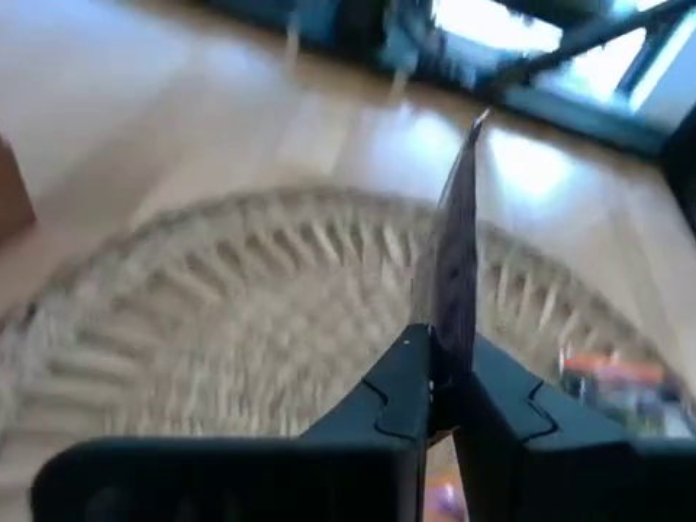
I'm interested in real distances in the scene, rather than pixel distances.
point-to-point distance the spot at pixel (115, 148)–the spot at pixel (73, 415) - 17.7 cm
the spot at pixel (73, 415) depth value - 19.0 cm
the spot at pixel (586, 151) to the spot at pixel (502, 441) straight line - 46.7 cm
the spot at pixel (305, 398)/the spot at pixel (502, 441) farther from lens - The spot at pixel (305, 398)
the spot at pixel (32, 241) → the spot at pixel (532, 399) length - 25.6 cm
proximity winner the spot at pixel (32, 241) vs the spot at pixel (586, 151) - The spot at pixel (32, 241)
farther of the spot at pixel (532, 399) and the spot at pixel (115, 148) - The spot at pixel (115, 148)
